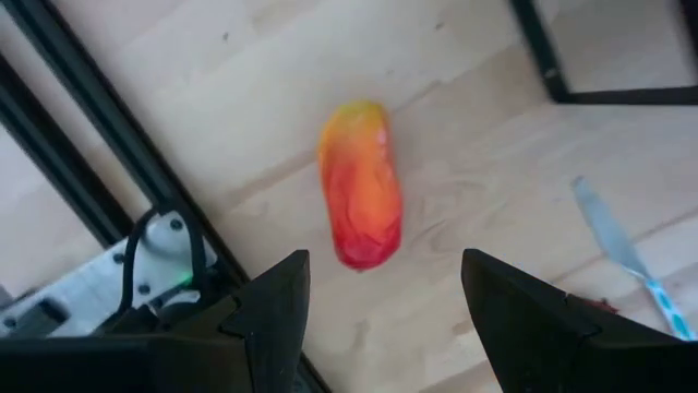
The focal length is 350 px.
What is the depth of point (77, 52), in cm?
24.8
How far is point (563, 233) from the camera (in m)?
0.292
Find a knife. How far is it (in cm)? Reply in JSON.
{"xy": [614, 241], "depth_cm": 29.4}
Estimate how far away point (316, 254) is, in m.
0.298
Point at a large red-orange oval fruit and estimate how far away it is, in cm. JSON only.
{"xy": [354, 153], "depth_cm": 22.9}
